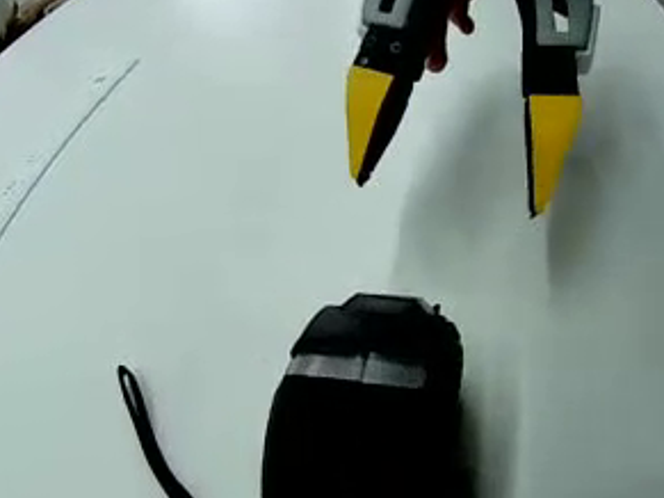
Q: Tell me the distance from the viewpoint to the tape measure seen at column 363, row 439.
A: 9.7 cm
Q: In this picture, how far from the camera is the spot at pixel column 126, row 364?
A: 24.0 cm
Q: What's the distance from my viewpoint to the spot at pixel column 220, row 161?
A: 34.2 cm
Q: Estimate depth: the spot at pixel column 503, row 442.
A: 17.1 cm
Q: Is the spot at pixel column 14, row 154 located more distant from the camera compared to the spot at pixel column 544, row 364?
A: Yep
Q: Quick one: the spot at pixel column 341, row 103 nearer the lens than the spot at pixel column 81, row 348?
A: Nope
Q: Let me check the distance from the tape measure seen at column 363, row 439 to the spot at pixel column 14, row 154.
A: 57.7 cm
